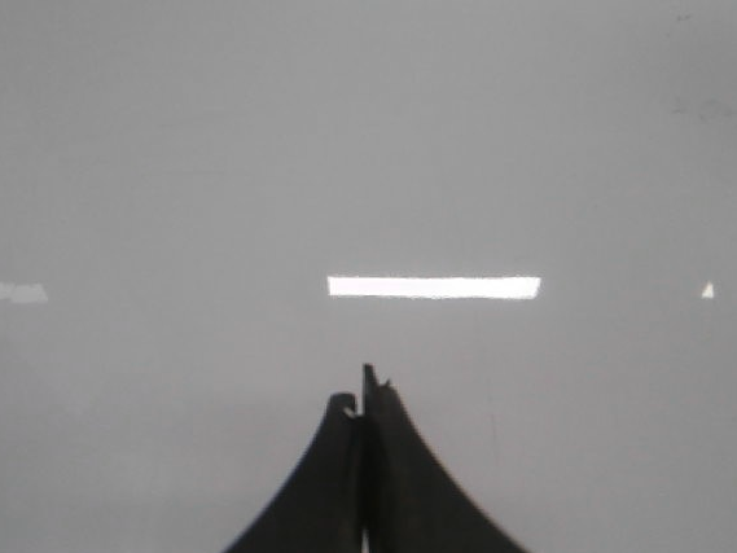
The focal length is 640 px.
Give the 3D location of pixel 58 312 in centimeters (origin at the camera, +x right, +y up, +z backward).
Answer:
(-18.5, -2.2, -38.1)

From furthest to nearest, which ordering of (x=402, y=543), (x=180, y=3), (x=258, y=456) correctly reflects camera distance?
(x=180, y=3), (x=258, y=456), (x=402, y=543)

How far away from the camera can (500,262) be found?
1.240 feet

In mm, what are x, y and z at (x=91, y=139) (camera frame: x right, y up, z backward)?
(-173, 86, -395)

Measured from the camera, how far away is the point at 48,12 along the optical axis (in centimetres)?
40.7

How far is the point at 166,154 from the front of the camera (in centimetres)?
39.3

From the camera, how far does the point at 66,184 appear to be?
1.283 ft

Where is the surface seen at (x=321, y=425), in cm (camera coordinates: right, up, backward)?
(-0.7, -2.3, -9.7)

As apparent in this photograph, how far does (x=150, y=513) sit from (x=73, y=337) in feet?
0.368

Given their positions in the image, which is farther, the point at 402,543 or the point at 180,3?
the point at 180,3

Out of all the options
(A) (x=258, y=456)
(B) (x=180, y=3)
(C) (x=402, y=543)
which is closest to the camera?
(C) (x=402, y=543)

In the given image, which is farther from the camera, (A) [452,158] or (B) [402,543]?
(A) [452,158]

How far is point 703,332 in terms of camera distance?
0.372 m

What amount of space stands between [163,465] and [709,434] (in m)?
0.309

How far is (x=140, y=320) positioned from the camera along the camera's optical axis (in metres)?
0.378

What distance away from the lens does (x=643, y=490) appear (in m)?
0.362

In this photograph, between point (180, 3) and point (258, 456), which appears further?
point (180, 3)

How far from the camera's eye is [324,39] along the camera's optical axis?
402 mm

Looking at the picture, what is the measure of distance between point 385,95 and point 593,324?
7.30 inches

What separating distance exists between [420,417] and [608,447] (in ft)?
0.346

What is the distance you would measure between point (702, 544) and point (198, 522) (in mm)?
280

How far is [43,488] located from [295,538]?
36.2cm

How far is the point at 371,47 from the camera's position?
1.313 ft
